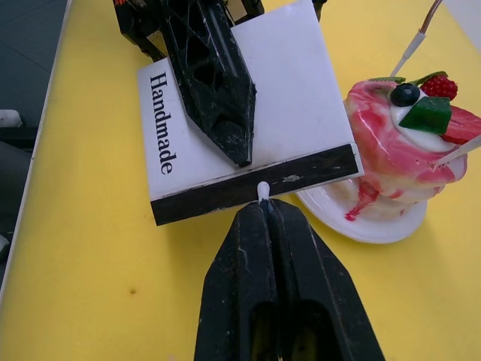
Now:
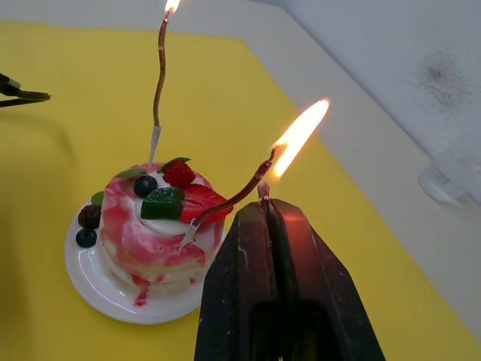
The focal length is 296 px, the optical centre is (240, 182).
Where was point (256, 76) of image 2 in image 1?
[439, 19]
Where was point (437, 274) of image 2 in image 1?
out of view
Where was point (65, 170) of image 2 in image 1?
hidden
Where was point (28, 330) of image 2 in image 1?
hidden
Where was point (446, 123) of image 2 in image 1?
out of view
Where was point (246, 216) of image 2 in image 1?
on the gripper
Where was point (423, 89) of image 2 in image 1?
out of view
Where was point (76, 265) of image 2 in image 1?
hidden
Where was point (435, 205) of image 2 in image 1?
out of view
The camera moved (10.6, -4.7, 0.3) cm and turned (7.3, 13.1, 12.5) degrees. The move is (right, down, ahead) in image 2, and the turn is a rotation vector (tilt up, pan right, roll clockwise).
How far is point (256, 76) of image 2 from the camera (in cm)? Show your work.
Same point in image 1: (439, 19)
Lens distortion: too large to triangulate
Estimated depth ≈ 50.1 cm
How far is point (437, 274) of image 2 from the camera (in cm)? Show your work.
Same point in image 1: out of view, so can't triangulate
Estimated depth ≈ 36.4 cm
